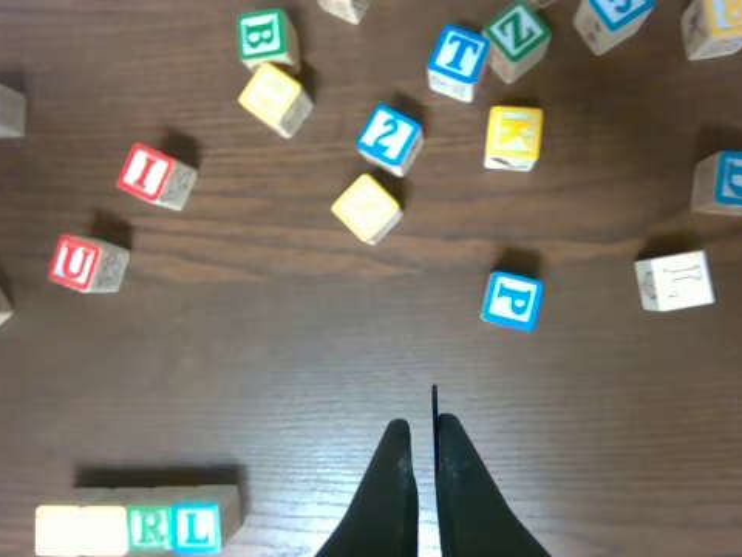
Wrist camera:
- How wide is the yellow-faced cube at pixel (513,144) from the gripper's point of view? Roughly is fine.
- About 3cm, judging by the image.
- the depth at the yellow-faced cube at pixel (513,144)? Roughly is fine.
- Close to 30cm.
